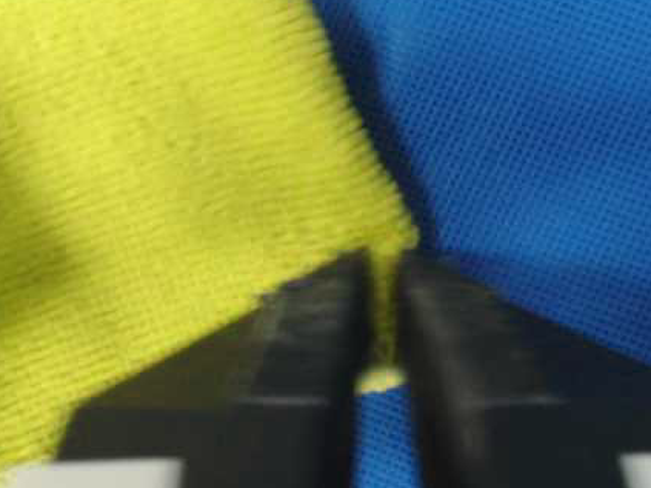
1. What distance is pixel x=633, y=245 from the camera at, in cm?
Its depth is about 15.3 centimeters.
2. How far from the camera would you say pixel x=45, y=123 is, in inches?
It's about 5.7 inches away.
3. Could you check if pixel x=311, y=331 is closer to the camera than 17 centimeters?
Yes
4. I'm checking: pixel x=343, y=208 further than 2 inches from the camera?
Yes
